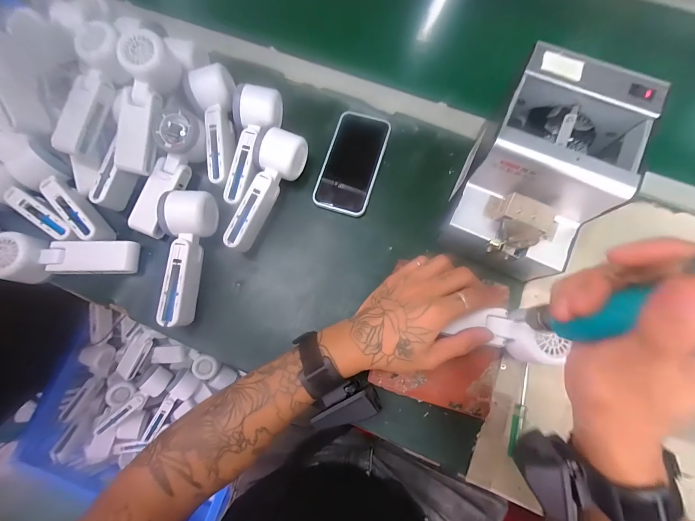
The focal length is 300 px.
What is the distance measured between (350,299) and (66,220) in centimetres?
34.8

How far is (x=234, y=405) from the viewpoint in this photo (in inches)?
11.51

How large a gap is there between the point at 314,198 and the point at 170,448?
308 mm

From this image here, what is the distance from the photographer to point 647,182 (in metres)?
0.439

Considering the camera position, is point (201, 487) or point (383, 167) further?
point (383, 167)

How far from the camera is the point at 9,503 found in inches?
36.41

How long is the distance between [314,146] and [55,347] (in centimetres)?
69.0

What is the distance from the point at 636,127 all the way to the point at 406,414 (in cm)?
36.6

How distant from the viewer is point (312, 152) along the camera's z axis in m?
0.419

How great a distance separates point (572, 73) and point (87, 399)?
1.008m

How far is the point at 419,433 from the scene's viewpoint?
0.350 meters

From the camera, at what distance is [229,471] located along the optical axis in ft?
0.932

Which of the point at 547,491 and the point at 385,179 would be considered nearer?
the point at 547,491

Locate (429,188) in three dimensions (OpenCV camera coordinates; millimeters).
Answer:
(112, -99, 416)

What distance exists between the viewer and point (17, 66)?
0.349 metres

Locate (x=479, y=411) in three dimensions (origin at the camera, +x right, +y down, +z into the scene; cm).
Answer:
(13.6, 15.6, 31.5)

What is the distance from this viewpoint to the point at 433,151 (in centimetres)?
41.9

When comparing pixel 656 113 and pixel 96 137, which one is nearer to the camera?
pixel 656 113

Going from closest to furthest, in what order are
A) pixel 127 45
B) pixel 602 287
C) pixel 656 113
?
pixel 602 287, pixel 656 113, pixel 127 45

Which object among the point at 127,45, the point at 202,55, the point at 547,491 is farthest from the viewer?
the point at 202,55

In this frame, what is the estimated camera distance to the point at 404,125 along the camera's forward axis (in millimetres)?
423

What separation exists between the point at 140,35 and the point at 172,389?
2.095 feet

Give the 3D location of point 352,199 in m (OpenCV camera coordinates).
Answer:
(0.007, -0.081, 0.403)
